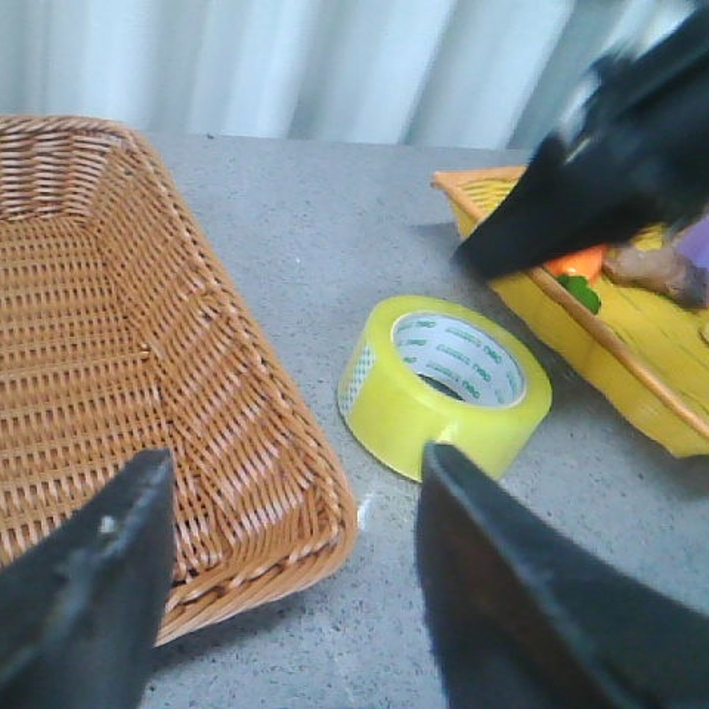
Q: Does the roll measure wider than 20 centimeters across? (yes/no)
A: no
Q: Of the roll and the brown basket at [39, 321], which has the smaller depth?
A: the brown basket
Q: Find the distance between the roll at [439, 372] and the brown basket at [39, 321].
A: 24.0 centimeters
